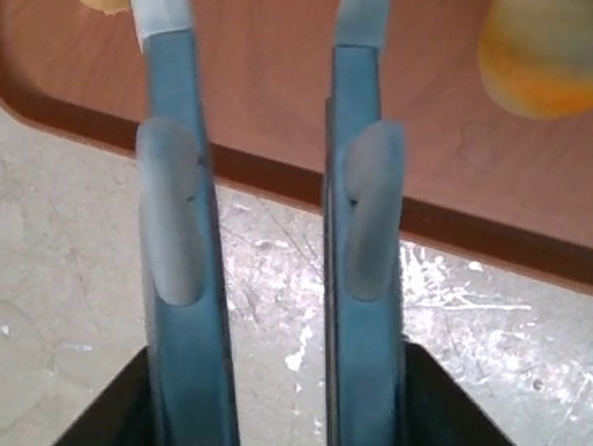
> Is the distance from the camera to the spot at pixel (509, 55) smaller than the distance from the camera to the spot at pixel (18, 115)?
Yes.
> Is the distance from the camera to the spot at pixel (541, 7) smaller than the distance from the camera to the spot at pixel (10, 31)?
Yes.
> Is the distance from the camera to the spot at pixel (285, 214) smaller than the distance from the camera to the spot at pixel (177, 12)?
No.
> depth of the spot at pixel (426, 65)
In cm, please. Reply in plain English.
It's 18.6 cm away.
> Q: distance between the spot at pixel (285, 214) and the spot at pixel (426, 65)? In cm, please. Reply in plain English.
The distance is about 6.9 cm.
